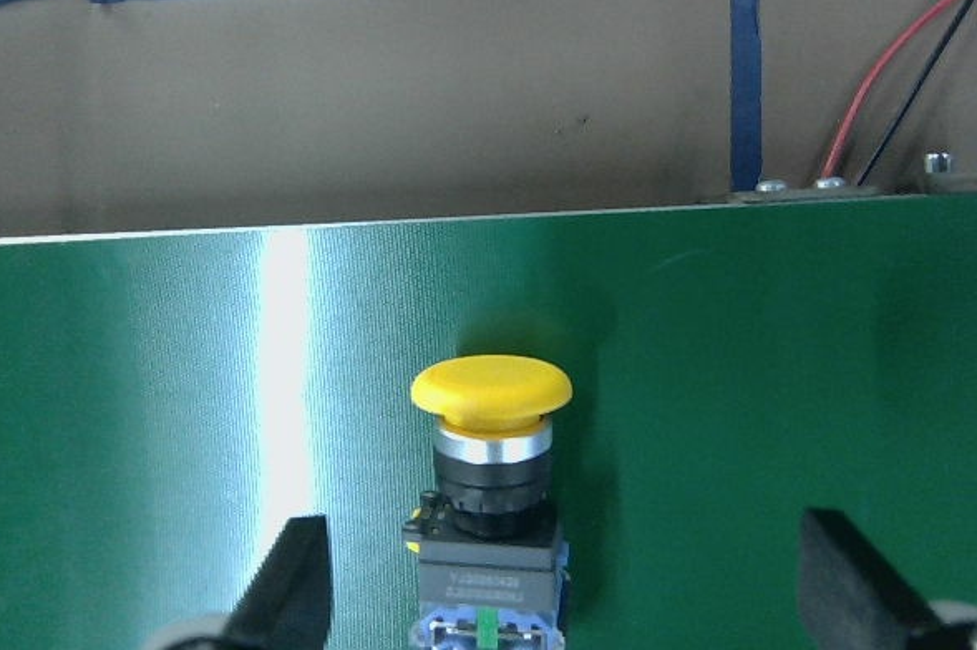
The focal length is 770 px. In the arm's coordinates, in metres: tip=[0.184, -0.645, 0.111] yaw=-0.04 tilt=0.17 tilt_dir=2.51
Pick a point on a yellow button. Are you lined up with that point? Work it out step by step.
Yellow button: pixel (490, 393)
Where the gripper would land: (572, 470)
Error right in the picture ~ -0.018 m
Error up in the picture ~ 0.025 m
Picture right, in the arm's axes = (cos(yaw), sin(yaw)) = (cos(-0.04), sin(-0.04)) = (0.999, -0.040)
Picture up, in the arm's axes = (-sin(yaw), cos(yaw)) = (0.040, 0.999)
Move = error right * picture right + error up * picture up = -0.018 * (0.999, -0.040) + 0.025 * (0.040, 0.999) = (-0.017, 0.026) m
Target = tip + move = (0.184, -0.645) + (-0.017, 0.026) = (0.167, -0.619) m
Distance to move = sqrt((-0.017)**2 + 0.026**2) = 0.031 m
Lined up (within 0.02 m)? 0.031 >= 0.02, so no
